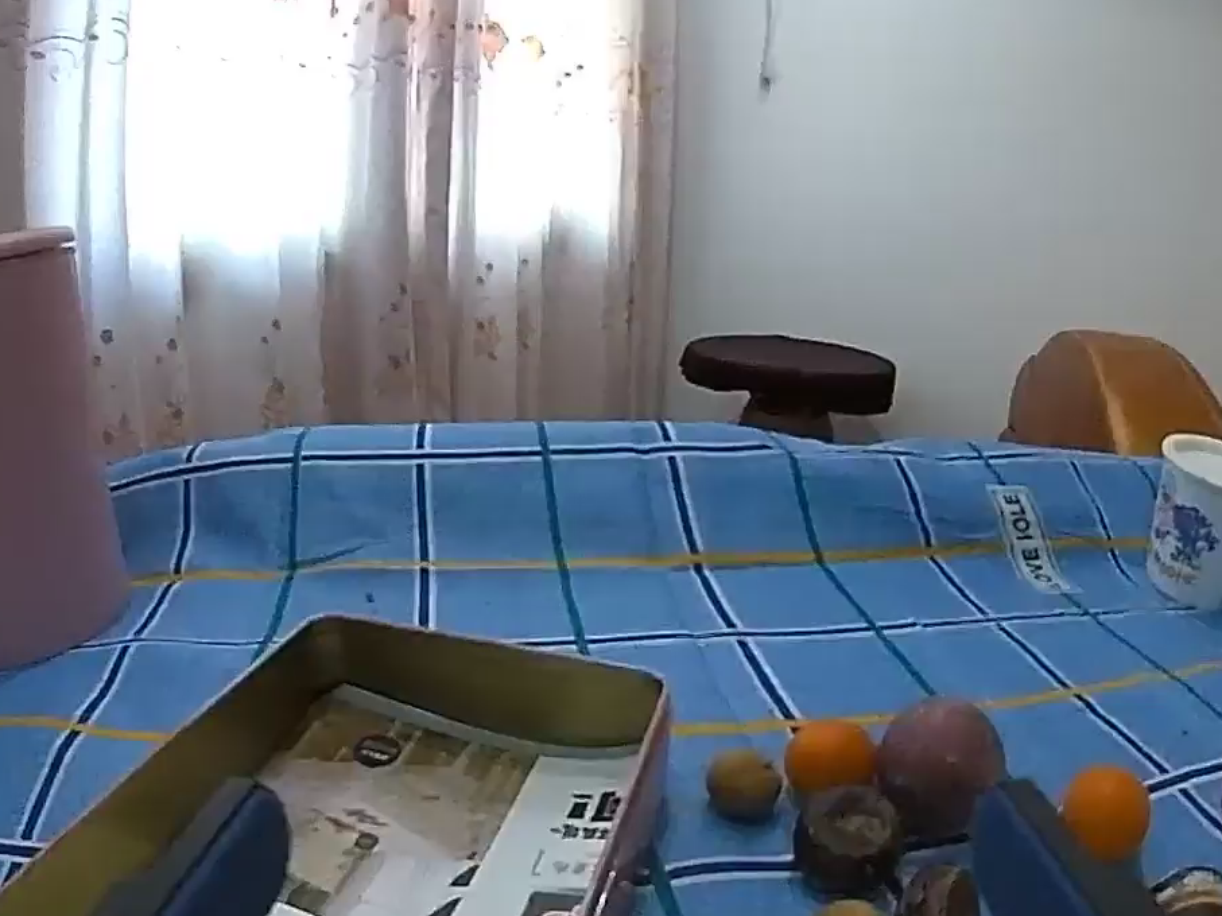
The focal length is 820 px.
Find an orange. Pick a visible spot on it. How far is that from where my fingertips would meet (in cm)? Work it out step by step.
Where the fingertips would meet: pixel (624, 766), depth ≈ 13.1 cm
Orange: pixel (833, 752), depth ≈ 28.3 cm
Forward = object depth − fingertip depth = 28.3 − 13.1 = 15.2 cm
Right of the fingertips ≈ 7.5 cm
Down from the fingertips ≈ 3.7 cm
Total distance = √(forward² + right² + down²) = √(15.2² + 7.5² + 3.7²) = 17.3 cm
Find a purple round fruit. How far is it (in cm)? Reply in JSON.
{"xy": [937, 759], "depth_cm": 26.0}
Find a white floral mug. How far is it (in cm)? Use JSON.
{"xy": [1214, 521], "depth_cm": 43.3}
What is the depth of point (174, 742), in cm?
23.3
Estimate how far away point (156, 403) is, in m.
1.040
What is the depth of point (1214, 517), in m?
0.431
